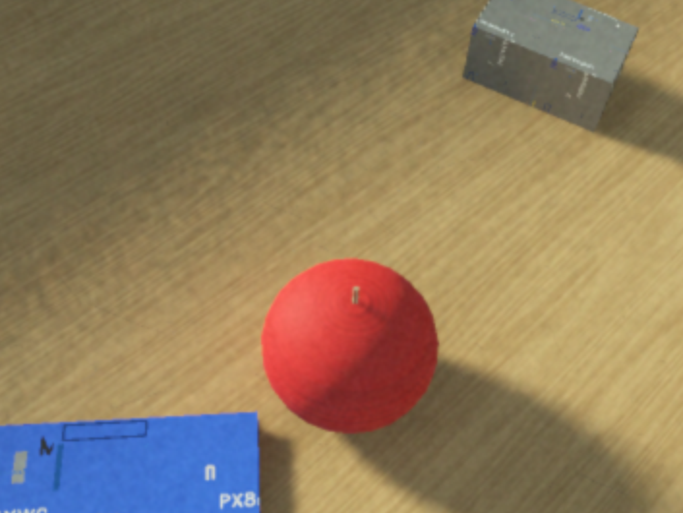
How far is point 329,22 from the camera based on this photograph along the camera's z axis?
1.937 ft

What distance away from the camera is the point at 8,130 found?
516mm

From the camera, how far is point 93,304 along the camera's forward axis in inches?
17.61

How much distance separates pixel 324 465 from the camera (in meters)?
0.40

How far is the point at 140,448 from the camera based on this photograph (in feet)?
1.28

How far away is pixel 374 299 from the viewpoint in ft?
1.20

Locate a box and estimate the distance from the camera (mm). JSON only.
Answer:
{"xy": [548, 51], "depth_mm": 521}

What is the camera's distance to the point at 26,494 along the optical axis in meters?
0.38
